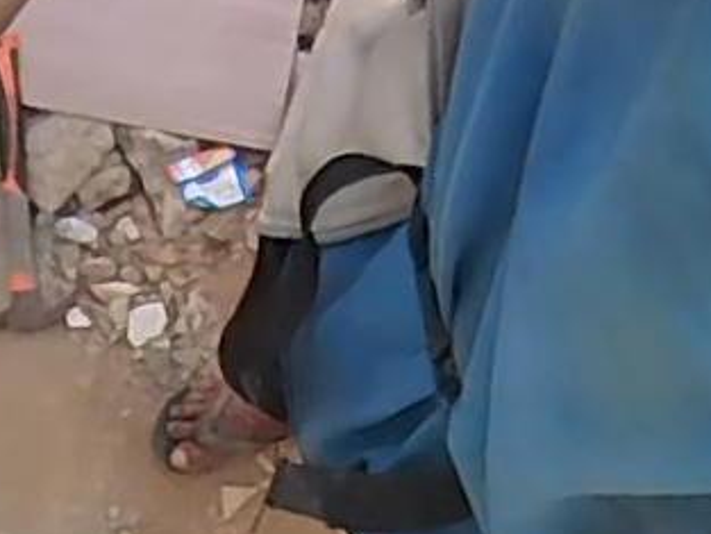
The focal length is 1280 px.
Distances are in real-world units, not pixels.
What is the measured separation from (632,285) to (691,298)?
18 millimetres

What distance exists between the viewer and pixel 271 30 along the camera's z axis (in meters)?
1.519

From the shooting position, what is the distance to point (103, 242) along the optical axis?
4.920 feet

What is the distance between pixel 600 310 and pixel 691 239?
33mm

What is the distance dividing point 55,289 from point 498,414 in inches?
48.17

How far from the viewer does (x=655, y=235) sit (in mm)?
242

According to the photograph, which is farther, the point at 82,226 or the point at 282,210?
the point at 82,226

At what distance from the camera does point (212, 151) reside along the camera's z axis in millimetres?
1509

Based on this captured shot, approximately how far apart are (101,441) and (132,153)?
0.339 metres

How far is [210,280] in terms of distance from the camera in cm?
150.5

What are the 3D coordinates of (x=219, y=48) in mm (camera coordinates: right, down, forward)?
(-158, -252, 1496)

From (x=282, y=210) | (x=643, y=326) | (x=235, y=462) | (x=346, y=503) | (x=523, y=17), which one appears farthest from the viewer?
(x=235, y=462)

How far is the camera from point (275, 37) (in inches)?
59.90

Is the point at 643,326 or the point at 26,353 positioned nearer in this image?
the point at 643,326

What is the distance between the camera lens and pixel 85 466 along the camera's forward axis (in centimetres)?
143.7

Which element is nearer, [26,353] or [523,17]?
[523,17]

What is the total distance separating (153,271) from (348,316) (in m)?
1.002

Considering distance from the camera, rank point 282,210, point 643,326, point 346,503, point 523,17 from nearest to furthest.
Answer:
point 643,326 < point 523,17 < point 346,503 < point 282,210

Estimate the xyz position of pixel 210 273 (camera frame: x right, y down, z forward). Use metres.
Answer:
(-0.171, 0.008, 1.509)

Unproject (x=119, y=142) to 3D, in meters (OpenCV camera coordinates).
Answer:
(-0.277, -0.146, 1.501)

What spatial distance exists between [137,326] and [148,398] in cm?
8.7

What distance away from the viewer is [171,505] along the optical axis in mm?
1427

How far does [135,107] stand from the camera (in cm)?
148.4
